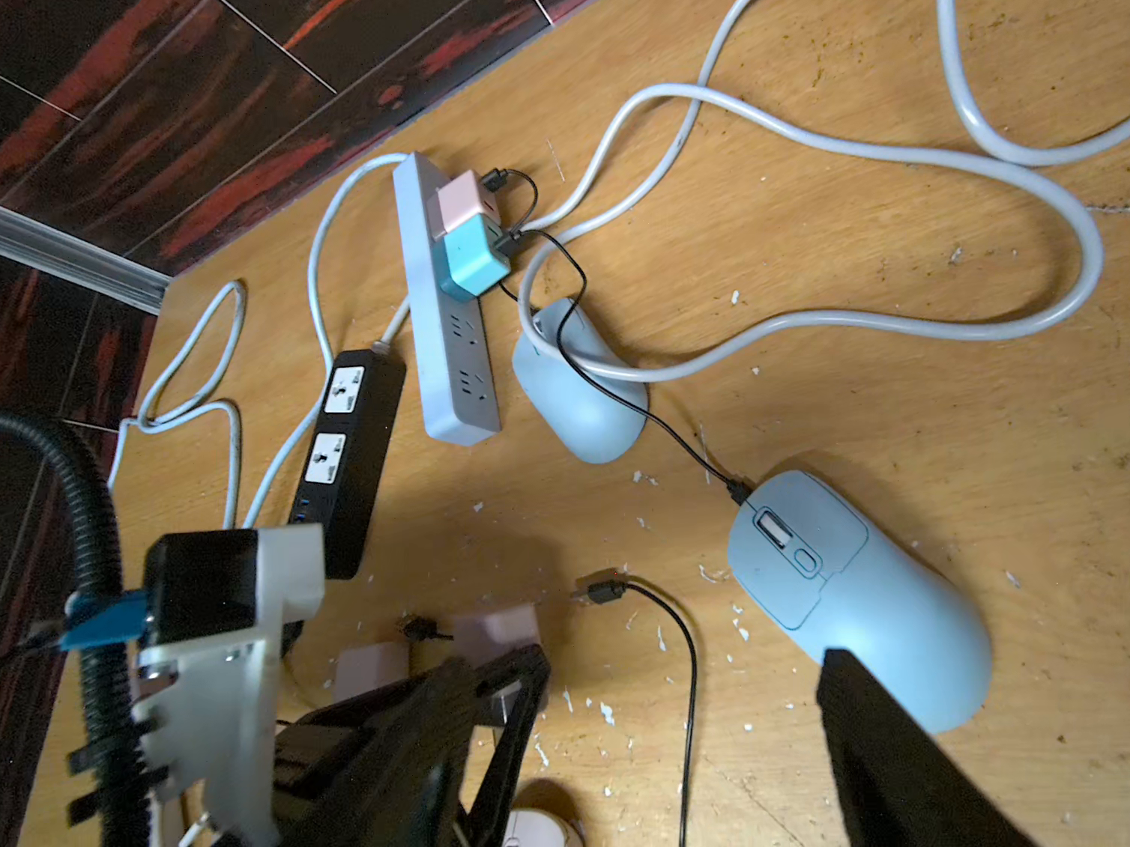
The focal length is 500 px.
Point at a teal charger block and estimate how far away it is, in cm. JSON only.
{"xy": [477, 264], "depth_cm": 34.1}
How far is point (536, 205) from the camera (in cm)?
39.5
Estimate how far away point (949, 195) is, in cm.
25.6
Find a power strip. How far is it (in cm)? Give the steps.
Position in the image: (342, 470)
Opposite edges: (308, 453), (382, 472)
Apparent size = √((382 − 308)² + (472 − 453)²) = 76 px
True size ≈ 5.7 cm
Depth = focal length × true size / apparent size = 500 × 5.7 / 76 = 37.5 cm
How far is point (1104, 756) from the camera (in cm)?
17.7
